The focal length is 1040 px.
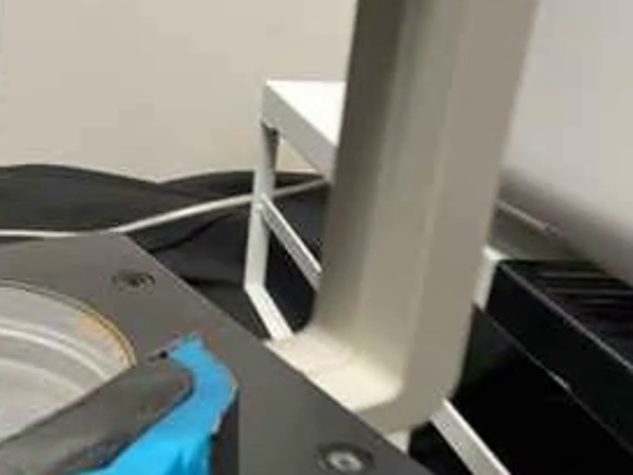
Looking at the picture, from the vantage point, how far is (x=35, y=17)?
2.301 feet

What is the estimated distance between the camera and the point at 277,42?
776 millimetres

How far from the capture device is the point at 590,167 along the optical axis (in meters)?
0.353

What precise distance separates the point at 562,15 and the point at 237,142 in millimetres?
460

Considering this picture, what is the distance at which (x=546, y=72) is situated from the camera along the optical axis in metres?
0.369

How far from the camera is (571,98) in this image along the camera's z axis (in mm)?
359

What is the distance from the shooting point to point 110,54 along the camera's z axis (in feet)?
2.399

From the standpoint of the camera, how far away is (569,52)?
1.174 feet

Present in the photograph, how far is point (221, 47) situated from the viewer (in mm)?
762

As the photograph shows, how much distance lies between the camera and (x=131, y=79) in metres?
0.746

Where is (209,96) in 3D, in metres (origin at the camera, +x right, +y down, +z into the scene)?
(-0.079, -0.105, 0.774)

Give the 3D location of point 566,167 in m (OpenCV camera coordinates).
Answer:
(0.083, -0.023, 0.364)

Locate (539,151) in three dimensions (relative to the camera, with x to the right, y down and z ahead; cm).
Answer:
(7.6, -3.0, 37.7)
